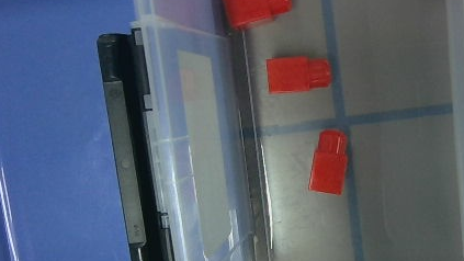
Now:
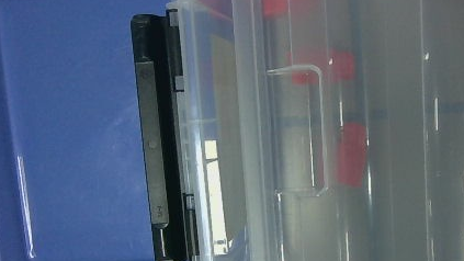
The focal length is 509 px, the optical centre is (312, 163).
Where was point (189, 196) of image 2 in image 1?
[163, 215]
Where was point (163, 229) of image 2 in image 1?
[141, 248]
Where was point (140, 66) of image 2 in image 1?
[109, 86]
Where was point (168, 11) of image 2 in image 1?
[133, 30]
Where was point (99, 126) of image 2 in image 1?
[78, 142]
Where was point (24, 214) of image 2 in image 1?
[8, 233]
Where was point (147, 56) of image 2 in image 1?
[115, 75]
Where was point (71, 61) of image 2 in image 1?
[48, 79]
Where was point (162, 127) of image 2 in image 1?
[134, 146]
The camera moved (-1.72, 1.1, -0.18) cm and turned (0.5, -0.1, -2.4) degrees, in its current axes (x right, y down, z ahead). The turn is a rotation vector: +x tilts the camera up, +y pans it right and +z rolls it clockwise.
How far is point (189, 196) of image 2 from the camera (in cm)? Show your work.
Same point in image 1: (163, 215)
Lens distortion: small
With the camera's turn undone = (163, 215) rotated by (-0.5, 0.1, 2.4) degrees = (162, 213)
Disparity in x = 162 − 189 = -27 px
Pixels from centre = 162 − 312 = -150 px
Depth = (focal length × move right − pixels from centre × move ahead) / disparity = (509 × (-1.72) − (-150) × (-0.18)) / (-27) = (-875.48 − 27) / (-27) = -902.48 / (-27) = 33.4 cm
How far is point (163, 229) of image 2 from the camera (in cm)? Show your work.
Same point in image 1: (141, 248)
Lens distortion: small
With the camera's turn undone = (141, 248) rotated by (-0.5, 0.1, 2.4) degrees = (138, 245)
Disparity in x = 138 − 163 = -25 px
Pixels from centre = 138 − 312 = -174 px
Depth = (focal length × move right − pixels from centre × move ahead) / disparity = (509 × (-1.72) − (-174) × (-0.18)) / (-25) = (-875.48 − 31.32) / (-25) = -906.8 / (-25) = 36.3 cm
